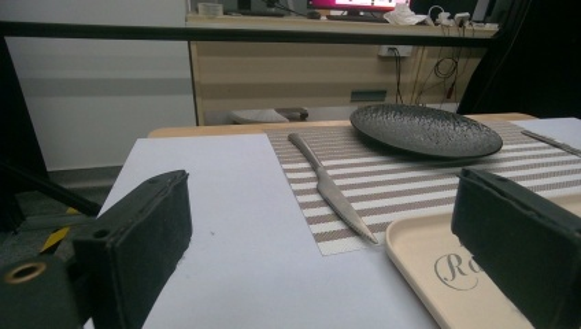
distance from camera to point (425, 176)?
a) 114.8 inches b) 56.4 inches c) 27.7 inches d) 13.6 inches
d
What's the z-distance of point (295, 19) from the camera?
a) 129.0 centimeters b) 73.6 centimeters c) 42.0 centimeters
a
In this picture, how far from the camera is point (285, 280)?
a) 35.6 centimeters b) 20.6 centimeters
b
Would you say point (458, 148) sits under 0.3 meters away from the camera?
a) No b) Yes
a
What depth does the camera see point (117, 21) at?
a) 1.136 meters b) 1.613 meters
a
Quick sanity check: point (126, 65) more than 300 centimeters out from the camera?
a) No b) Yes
a
